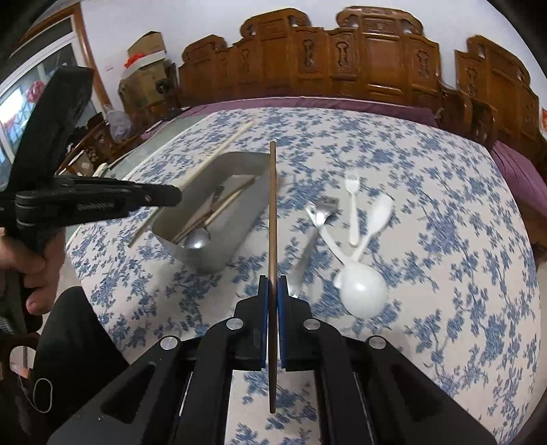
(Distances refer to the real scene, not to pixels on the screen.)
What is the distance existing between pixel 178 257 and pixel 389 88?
129.9 cm

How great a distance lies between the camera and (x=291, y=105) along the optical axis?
1.008 meters

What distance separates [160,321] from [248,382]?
0.462 ft

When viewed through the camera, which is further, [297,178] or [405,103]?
[405,103]

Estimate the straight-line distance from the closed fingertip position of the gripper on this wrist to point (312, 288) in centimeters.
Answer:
11.5

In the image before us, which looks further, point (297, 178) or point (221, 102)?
point (221, 102)

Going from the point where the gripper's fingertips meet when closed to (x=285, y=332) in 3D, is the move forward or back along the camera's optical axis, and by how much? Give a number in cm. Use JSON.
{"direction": "back", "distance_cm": 5.1}

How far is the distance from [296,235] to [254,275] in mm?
79

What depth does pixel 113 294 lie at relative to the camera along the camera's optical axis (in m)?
0.270

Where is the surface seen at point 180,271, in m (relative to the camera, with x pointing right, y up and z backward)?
(-0.132, -0.058, -0.281)

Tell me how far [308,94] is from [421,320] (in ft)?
4.452

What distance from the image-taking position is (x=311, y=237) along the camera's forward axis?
27.7cm

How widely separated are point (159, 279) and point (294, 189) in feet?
0.856

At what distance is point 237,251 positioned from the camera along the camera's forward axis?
0.937 feet

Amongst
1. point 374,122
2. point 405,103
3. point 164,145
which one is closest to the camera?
point 374,122

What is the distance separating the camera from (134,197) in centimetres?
12.4

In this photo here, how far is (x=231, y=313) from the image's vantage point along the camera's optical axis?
228 millimetres

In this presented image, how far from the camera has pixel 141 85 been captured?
1.302m

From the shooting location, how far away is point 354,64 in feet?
2.862

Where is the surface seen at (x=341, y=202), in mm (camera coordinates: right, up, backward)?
(106, 44, -310)

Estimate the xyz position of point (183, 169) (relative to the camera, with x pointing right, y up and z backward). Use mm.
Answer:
(-226, 157, -488)

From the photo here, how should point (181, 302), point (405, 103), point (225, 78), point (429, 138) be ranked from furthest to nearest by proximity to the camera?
point (225, 78) > point (405, 103) > point (429, 138) > point (181, 302)

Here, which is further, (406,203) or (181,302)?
(406,203)

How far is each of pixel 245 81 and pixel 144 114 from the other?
96.6 cm

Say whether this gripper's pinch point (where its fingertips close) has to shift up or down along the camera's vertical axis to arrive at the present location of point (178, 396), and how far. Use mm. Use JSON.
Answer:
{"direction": "down", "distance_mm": 19}

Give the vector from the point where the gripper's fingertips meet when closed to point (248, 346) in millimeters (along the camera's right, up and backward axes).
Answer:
(-10, -7, 58)

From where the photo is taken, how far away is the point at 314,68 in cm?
100.5
